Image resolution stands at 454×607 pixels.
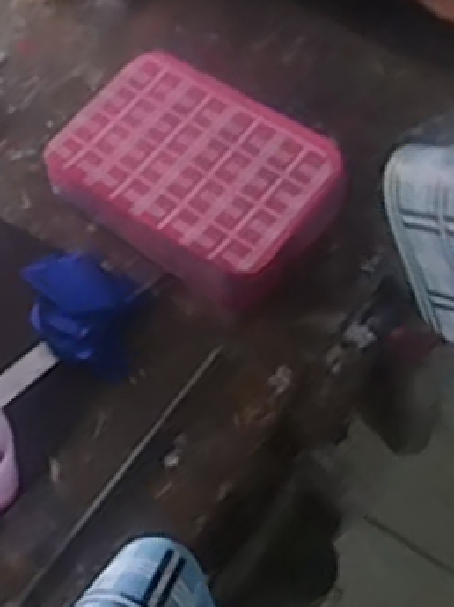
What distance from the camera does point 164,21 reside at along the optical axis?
129.6cm

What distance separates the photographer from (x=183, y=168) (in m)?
1.102

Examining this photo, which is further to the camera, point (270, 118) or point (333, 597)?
point (333, 597)

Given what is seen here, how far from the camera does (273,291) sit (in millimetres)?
1025

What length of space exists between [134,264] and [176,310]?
0.080 metres

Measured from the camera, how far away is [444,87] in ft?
4.018

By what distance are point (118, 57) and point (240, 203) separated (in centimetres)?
33.2

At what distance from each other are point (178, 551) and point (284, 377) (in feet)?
1.502

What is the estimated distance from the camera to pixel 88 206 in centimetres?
110.6

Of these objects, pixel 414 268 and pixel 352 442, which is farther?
pixel 352 442

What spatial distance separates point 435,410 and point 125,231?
809mm

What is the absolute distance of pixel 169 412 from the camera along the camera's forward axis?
3.352 feet

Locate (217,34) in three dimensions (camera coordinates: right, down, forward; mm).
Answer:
(-13, -348, 1286)

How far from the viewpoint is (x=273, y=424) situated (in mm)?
1018

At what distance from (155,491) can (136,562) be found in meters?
0.392

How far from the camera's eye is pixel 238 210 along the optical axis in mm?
1068

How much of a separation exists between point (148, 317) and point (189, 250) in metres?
0.082

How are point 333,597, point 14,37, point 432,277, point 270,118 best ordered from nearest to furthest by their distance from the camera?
point 432,277 → point 270,118 → point 14,37 → point 333,597

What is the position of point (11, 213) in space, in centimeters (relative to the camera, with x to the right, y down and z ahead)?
(-24.5, -10.2, 112.3)

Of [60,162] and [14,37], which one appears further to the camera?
[14,37]

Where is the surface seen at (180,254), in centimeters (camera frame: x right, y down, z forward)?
(-4.9, -5.1, 103.5)

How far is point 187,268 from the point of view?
1033 mm

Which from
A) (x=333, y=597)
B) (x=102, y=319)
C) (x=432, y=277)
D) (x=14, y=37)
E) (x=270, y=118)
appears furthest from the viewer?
(x=333, y=597)
